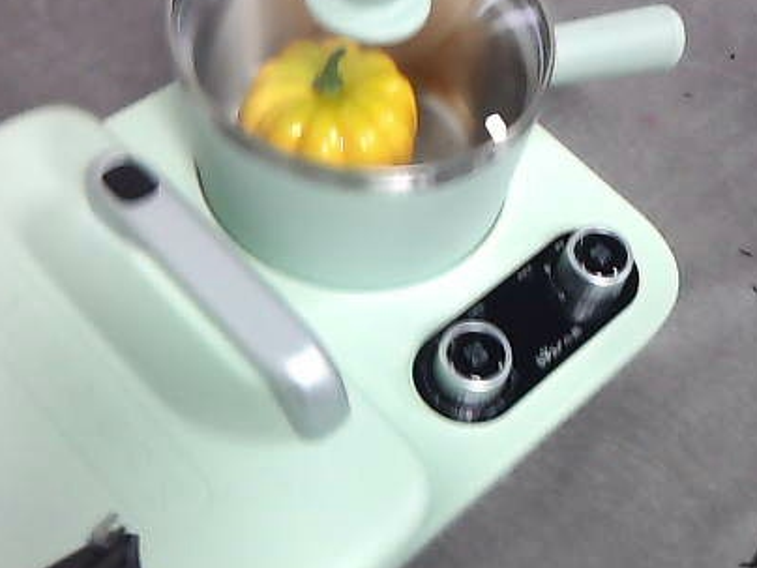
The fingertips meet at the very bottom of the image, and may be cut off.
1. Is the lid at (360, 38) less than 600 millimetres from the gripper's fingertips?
yes
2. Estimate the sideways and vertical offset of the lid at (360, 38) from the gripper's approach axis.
left: 37 millimetres, up: 68 millimetres
